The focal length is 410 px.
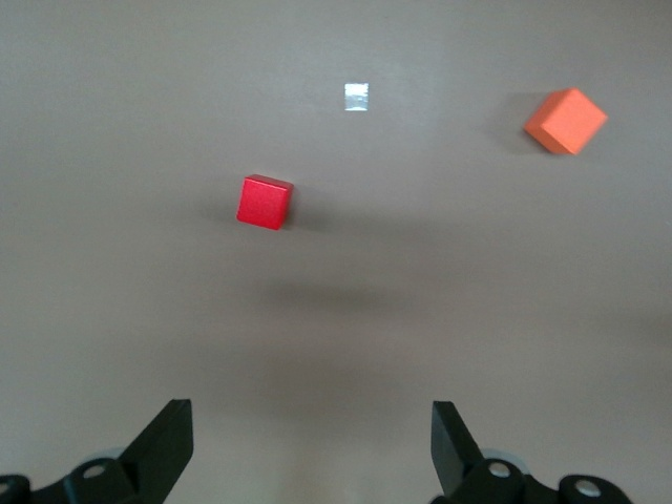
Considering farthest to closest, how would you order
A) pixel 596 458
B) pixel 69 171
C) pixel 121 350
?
pixel 596 458
pixel 121 350
pixel 69 171

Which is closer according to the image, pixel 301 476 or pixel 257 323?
pixel 257 323

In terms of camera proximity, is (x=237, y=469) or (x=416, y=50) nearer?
(x=416, y=50)

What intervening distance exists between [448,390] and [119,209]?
493 mm

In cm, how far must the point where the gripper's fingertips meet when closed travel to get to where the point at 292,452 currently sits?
49.4

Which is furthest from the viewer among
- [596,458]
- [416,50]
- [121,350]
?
[596,458]

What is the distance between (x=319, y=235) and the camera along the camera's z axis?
1.652 feet

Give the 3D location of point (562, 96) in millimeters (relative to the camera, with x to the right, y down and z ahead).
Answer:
(232, -167, 420)

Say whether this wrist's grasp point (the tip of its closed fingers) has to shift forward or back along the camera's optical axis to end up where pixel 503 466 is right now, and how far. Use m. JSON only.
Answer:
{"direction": "back", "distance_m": 0.061}

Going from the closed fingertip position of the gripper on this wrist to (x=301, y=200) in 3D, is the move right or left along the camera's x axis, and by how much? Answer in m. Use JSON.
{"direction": "left", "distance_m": 0.035}

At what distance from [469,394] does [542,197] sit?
11.13 inches

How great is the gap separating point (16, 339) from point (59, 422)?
0.138 m

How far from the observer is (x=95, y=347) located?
0.551m

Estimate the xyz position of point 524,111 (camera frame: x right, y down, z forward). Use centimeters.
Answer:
(21.0, -16.4, 45.9)

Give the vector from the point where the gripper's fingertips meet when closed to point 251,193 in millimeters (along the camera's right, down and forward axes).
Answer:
(-86, -132, 284)

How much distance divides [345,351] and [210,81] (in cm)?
37.1

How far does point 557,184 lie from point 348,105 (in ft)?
0.870

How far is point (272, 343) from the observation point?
21.55 inches

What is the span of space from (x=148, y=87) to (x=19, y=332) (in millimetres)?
376

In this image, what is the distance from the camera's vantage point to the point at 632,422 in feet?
1.904

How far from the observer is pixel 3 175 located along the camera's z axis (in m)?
0.484

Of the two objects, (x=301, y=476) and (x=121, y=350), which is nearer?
(x=121, y=350)

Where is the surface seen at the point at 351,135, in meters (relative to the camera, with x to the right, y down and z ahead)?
(0.014, -0.139, 0.469)

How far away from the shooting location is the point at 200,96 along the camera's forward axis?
45.7cm

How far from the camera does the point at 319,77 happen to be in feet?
1.477

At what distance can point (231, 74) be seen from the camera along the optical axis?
0.450m

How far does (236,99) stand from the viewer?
458mm
